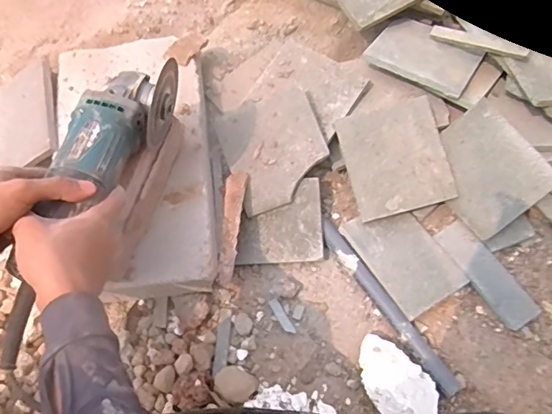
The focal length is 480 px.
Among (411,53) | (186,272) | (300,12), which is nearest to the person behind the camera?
(186,272)

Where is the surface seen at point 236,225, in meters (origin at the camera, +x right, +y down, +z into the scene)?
(-0.050, 0.023, 0.619)

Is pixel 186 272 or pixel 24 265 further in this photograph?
pixel 186 272

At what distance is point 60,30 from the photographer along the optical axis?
783 mm

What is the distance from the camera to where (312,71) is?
0.714 metres

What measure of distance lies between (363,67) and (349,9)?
0.087 metres

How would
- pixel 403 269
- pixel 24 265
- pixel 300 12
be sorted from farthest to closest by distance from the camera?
pixel 300 12
pixel 403 269
pixel 24 265

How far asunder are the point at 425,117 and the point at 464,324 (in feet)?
0.923

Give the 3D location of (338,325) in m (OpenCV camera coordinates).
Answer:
(0.080, 0.153, 0.624)

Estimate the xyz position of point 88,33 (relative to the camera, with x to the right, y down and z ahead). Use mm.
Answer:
(-296, -274, 761)

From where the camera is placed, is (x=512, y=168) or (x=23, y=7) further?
(x=23, y=7)

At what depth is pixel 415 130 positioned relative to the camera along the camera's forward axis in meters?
0.665

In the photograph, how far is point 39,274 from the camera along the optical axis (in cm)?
36.8

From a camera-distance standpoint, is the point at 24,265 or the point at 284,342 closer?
the point at 24,265

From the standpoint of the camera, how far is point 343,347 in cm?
61.0

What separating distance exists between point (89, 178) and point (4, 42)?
1.648ft

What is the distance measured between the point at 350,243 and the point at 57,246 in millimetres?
373

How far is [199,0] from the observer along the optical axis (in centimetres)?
83.3

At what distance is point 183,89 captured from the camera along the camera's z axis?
2.164 ft

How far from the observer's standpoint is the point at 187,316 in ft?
2.035

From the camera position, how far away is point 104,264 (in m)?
0.430

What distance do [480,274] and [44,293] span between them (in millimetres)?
517

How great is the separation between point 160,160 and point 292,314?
259 millimetres
